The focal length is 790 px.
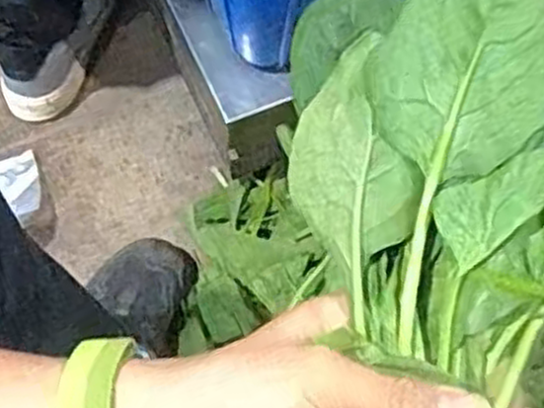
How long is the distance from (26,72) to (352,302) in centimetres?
68.5

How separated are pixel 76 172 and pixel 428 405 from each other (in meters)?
0.74

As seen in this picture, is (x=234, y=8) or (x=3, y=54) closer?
(x=234, y=8)

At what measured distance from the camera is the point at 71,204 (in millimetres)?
947

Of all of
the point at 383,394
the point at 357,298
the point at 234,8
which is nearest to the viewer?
the point at 383,394

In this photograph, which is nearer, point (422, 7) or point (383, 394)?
point (383, 394)

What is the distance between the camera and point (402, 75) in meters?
0.34

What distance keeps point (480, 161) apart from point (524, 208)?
0.092 ft

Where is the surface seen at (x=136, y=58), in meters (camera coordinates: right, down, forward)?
(-0.176, -0.189, 1.033)

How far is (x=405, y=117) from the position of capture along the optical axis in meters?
0.34

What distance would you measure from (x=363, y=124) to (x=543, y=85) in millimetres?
76

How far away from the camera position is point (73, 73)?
967 mm

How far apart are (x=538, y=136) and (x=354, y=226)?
84 millimetres

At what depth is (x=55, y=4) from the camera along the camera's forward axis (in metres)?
0.85

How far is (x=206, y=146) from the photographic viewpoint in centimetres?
98.1

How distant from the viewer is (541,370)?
684 mm

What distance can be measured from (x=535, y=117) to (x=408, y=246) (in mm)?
75

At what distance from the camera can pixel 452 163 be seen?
33.1 centimetres

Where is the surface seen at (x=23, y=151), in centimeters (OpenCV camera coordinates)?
(-30.3, -6.4, 96.9)

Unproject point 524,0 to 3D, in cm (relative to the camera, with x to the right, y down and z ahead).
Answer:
(10.9, -8.8, 34.1)

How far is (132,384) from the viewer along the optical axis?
12.66 inches

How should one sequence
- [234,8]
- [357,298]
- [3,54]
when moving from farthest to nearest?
[3,54] > [234,8] > [357,298]

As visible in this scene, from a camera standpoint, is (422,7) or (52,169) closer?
(422,7)
